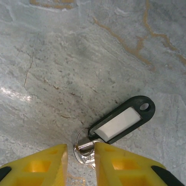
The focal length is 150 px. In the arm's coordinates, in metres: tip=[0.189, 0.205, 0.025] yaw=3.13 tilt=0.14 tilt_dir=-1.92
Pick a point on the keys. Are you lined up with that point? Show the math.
Keys: at (85, 154)
Where the gripper would land: (80, 138)
Gap right in the picture: about 0.004 m
Gap up in the picture: about -0.014 m
Picture right, in the arm's axes = (cos(yaw), sin(yaw)) = (cos(3.13), sin(3.13)) = (-1.000, 0.012)
Picture up, in the arm's axes = (-sin(yaw), cos(yaw)) = (-0.012, -1.000)
Move = gap right * picture right + gap up * picture up = 0.004 * (-1.000, 0.012) + (-0.014) * (-0.012, -1.000) = (-0.004, 0.014) m
Goal = tip + move = (0.189, 0.205) + (-0.004, 0.014) = (0.185, 0.219) m
Distance to move = sqrt((-0.004)^2 + 0.014^2) = 0.015 m
Lined up (within 0.02 m)? 0.015 < 0.02, so yes
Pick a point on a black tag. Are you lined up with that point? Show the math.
Black tag: at (121, 120)
Where the gripper would land: (80, 138)
Gap right in the picture: about 0.028 m
Gap up in the picture: about 0.014 m
Picture right, in the arm's axes = (cos(yaw), sin(yaw)) = (cos(3.13), sin(3.13)) = (-1.000, 0.012)
Picture up, in the arm's axes = (-sin(yaw), cos(yaw)) = (-0.012, -1.000)
Move = gap right * picture right + gap up * picture up = 0.028 * (-1.000, 0.012) + 0.014 * (-0.012, -1.000) = (-0.028, -0.014) m
Goal = tip + move = (0.189, 0.205) + (-0.028, -0.014) = (0.161, 0.191) m
Distance to move = sqrt((-0.028)^2 + (-0.014)^2) = 0.031 m
Lined up (within 0.02 m)? 0.031 >= 0.02, so no
